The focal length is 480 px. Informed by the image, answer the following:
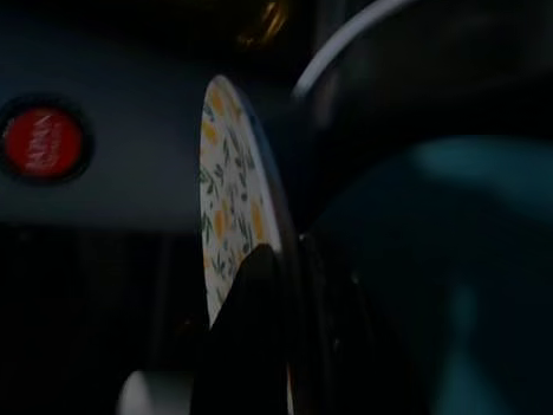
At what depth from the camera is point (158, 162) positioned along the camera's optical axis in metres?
0.268

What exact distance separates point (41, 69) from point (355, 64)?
205mm

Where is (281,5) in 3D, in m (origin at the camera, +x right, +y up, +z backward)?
(0.004, 0.160, -0.373)

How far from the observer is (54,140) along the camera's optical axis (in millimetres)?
238

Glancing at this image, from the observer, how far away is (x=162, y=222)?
0.284 metres

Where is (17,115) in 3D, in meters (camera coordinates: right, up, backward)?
(-0.129, 0.046, -0.229)

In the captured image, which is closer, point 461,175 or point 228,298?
point 228,298

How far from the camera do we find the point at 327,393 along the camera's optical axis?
76mm

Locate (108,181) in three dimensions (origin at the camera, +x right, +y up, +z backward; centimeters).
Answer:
(-9.2, 1.4, -25.7)

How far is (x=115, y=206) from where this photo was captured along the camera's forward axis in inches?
10.39

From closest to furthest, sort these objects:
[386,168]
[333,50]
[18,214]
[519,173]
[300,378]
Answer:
1. [300,378]
2. [519,173]
3. [386,168]
4. [18,214]
5. [333,50]

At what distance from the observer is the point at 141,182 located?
266mm

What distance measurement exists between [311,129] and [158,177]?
0.114m

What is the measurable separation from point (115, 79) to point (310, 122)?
0.134 m

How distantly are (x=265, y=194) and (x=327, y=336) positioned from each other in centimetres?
3.8

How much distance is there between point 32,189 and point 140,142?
61mm

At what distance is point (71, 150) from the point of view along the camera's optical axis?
0.797 feet

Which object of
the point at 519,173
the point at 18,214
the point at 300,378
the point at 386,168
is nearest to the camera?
the point at 300,378

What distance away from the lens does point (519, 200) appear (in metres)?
0.139

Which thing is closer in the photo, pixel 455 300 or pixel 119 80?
pixel 455 300

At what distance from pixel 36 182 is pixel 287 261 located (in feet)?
0.630

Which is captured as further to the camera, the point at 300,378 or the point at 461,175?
the point at 461,175

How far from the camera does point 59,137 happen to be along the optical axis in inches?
9.42
